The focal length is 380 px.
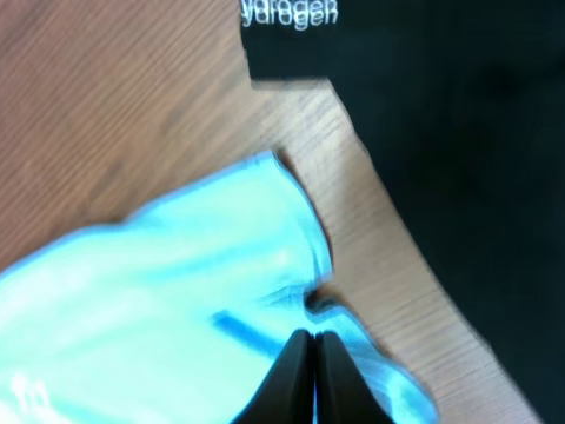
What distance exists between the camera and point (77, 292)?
0.258 meters

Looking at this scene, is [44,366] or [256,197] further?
[44,366]

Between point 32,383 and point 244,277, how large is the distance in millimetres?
199

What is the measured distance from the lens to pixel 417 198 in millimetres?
190

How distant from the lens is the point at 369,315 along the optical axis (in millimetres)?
220

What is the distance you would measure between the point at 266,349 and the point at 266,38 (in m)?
0.177

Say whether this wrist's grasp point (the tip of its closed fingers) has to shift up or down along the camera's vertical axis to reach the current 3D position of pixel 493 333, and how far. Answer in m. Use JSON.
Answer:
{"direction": "down", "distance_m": 0.033}

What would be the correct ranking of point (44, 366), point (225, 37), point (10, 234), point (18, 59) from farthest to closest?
point (44, 366) > point (10, 234) > point (18, 59) > point (225, 37)

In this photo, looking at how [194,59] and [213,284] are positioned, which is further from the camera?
[213,284]

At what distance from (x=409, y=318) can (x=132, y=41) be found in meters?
0.213

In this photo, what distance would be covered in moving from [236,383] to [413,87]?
0.211 meters

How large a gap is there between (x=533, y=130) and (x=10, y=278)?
32.7 centimetres

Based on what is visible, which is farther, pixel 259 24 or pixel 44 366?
pixel 44 366

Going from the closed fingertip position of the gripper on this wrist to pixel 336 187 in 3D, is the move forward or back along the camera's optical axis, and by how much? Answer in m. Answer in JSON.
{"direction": "forward", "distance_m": 0.107}

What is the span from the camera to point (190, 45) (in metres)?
0.198

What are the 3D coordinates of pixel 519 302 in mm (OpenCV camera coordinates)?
(126, 48, 192)

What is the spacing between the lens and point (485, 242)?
0.187m

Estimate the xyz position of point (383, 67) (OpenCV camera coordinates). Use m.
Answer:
(0.046, -0.066, 0.172)

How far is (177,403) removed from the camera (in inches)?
10.76

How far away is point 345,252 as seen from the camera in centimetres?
21.2

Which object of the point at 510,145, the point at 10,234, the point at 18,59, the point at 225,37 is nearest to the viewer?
the point at 510,145

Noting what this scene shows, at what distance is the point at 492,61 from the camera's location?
0.158 meters

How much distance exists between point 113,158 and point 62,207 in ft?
0.169

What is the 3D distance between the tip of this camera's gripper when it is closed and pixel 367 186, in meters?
0.120

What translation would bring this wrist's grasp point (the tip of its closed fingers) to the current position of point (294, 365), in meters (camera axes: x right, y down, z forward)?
(-0.005, -0.005, -0.022)

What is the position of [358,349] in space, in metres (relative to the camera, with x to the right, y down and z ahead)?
(0.046, 0.082, 0.225)

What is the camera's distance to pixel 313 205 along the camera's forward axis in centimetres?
20.8
